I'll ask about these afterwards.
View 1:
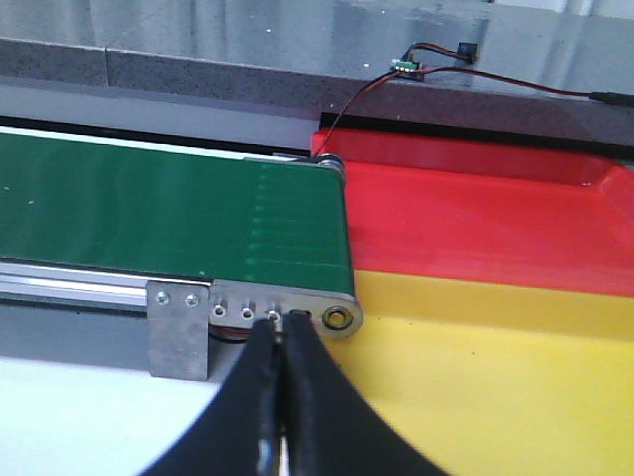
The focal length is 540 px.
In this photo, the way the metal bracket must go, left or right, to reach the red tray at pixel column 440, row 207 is right.
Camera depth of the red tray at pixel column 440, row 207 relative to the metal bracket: farther.
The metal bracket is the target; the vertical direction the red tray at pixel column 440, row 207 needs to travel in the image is down.
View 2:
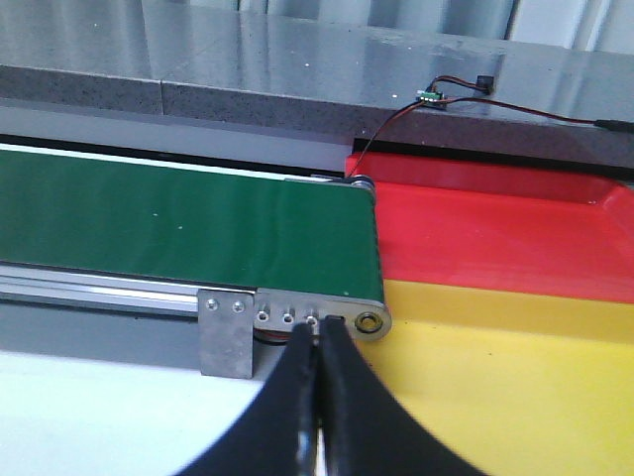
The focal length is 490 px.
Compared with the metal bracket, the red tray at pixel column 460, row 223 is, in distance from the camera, farther.
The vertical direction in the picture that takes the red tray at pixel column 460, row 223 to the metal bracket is down.
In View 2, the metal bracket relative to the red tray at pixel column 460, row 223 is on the left.
